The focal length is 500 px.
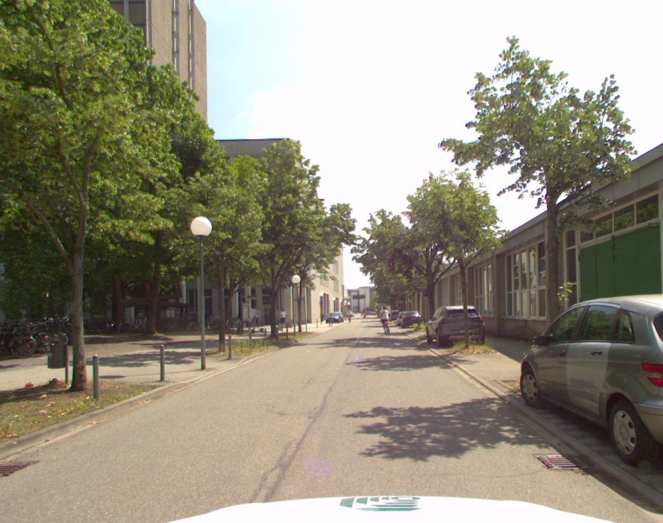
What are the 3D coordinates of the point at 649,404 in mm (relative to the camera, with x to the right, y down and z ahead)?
(2848, 1257, 4096)

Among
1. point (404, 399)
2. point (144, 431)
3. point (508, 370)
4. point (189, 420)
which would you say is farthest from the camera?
point (508, 370)

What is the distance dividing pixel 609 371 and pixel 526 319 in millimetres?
16921

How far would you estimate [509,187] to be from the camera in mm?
9071

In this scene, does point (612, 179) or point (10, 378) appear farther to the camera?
point (10, 378)

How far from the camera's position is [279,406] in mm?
8060

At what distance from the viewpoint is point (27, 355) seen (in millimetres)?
17450

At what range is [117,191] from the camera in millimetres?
10608

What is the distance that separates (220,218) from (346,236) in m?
12.1

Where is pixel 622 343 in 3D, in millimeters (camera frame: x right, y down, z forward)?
(2863, 789, 4581)

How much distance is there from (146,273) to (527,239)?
784 inches

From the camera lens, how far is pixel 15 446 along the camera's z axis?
593 cm

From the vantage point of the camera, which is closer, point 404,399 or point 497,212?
point 404,399

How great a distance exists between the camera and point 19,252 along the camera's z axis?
124 feet

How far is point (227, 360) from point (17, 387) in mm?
6465

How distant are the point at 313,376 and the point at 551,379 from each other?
629 cm

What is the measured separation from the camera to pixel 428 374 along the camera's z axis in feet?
37.0

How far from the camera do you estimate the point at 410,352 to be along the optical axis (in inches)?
688

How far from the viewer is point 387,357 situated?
52.3ft

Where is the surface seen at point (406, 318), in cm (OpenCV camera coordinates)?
(667, 497, 4258)

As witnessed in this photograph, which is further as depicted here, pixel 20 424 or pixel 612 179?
pixel 612 179

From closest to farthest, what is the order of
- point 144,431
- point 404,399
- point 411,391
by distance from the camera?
point 144,431, point 404,399, point 411,391

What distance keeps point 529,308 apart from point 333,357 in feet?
31.5
